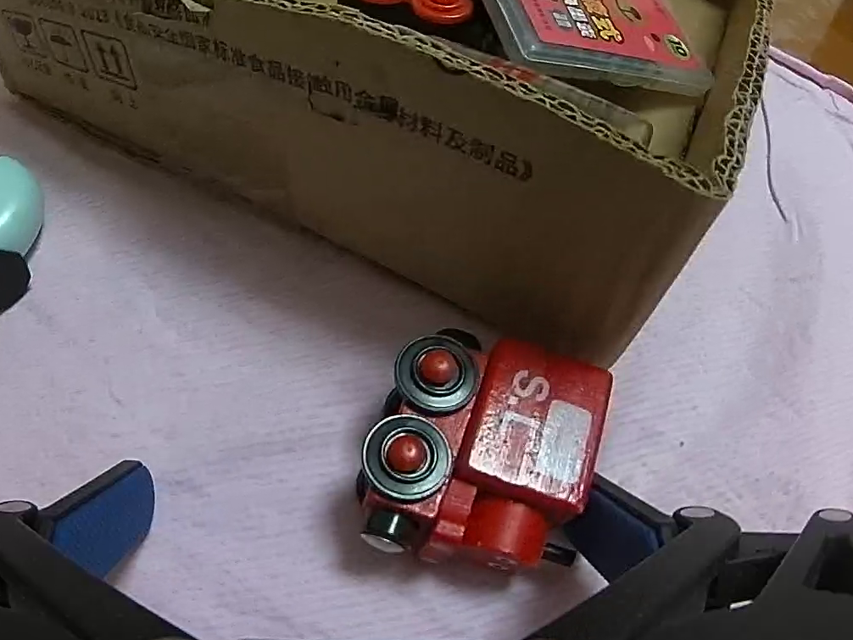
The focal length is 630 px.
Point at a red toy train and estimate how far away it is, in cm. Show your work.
Location: (482, 453)
Edges: (458, 554), (503, 339)
Apparent size = sqrt((503 - 458)^2 + (554 - 339)^2) = 220 px
Physical size ≈ 4.8 cm
Distance = focal length * physical size / apparent size = 630 * 4.8 / 220 = 13.7 cm
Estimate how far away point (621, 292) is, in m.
0.13
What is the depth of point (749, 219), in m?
0.20
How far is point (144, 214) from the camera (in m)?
0.19
